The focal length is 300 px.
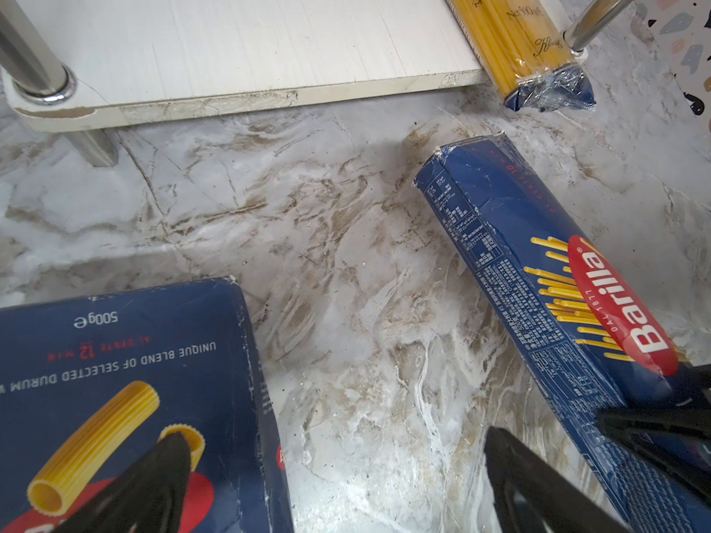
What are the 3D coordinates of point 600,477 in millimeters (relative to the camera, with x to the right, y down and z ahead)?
(152, 123, 191)

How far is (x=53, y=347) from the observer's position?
5.18 inches

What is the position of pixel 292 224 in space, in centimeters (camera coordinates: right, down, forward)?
(-5.6, -3.3, 25.8)

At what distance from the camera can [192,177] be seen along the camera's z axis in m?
0.244

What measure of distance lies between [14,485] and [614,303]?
1.010ft

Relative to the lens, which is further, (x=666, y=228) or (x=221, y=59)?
(x=666, y=228)

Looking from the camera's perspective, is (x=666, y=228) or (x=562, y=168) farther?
(x=666, y=228)

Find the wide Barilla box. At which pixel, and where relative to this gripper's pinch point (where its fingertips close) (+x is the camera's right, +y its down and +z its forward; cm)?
[78,369], offset (-12.6, -0.8, 3.9)

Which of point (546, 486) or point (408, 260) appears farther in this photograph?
point (408, 260)

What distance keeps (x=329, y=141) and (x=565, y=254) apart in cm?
21.3

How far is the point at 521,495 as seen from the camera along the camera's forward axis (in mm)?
78

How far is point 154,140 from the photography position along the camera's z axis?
0.243m

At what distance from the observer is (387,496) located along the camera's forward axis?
0.220 metres

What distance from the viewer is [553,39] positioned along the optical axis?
275 millimetres

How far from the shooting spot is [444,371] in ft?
0.855

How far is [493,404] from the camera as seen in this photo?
0.870 ft

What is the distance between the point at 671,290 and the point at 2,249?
2.108 feet

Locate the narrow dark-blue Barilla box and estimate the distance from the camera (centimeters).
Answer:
[541,285], 19.1 centimeters

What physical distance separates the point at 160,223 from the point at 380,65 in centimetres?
21.2
